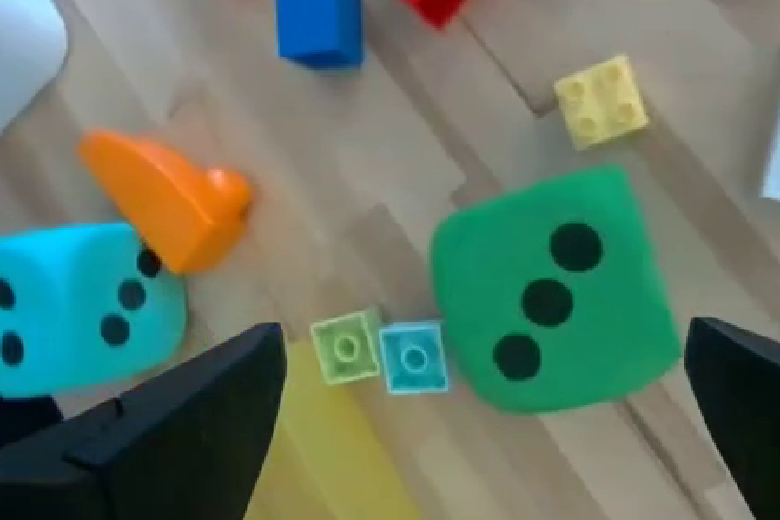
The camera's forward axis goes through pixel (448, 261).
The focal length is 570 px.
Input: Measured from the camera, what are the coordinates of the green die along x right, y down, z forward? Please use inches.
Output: (1.5, 0.5, 7.6)
